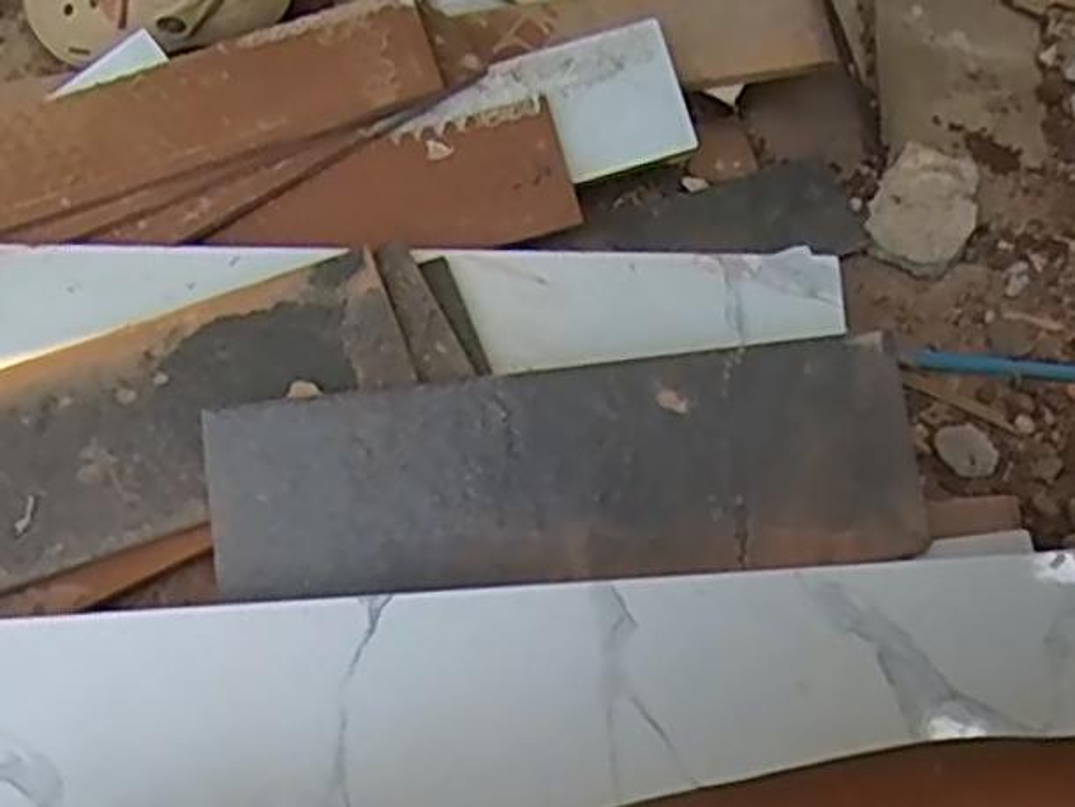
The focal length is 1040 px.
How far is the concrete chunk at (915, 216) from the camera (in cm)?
55.6
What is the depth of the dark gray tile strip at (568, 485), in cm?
43.5
